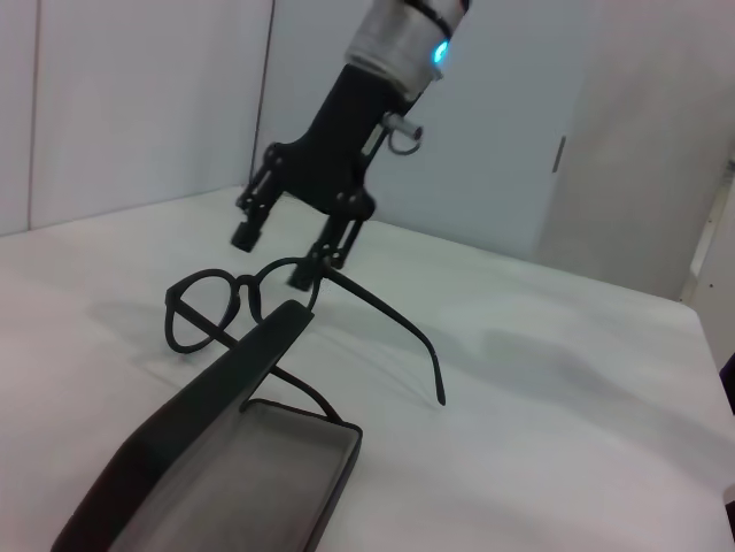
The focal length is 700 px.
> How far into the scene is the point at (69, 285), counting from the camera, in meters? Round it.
Estimated at 0.52 meters.
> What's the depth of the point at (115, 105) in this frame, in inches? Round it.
26 inches.
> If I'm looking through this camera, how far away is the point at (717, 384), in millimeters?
Approximately 589 millimeters.
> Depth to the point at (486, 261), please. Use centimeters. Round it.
Roughly 82 centimeters.
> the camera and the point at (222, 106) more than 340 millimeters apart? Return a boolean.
true
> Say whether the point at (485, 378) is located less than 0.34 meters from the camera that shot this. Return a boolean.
false
